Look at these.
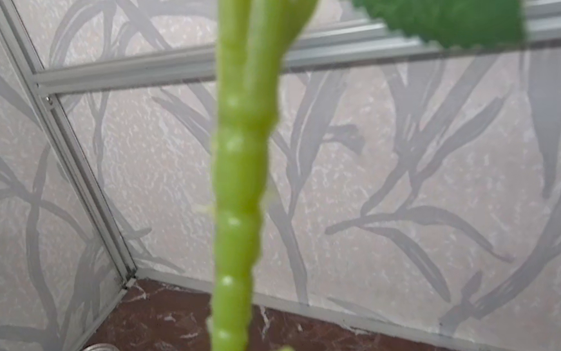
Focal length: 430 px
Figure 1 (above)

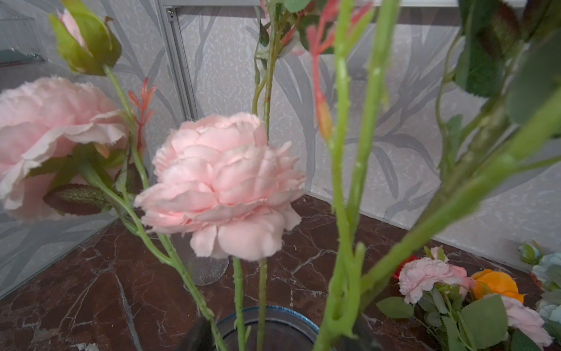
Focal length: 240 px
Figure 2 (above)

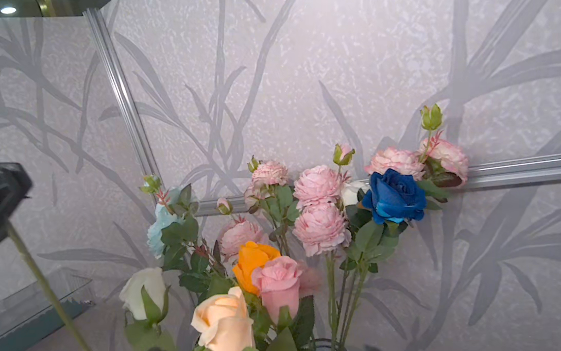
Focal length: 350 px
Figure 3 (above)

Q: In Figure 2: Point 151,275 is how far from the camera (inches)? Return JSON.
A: {"result_in": 17.4}
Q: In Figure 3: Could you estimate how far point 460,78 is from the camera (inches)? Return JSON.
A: {"result_in": 22.6}
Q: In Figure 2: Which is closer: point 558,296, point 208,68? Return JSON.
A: {"result": "point 558,296"}
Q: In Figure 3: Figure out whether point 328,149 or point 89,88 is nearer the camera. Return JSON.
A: {"result": "point 328,149"}
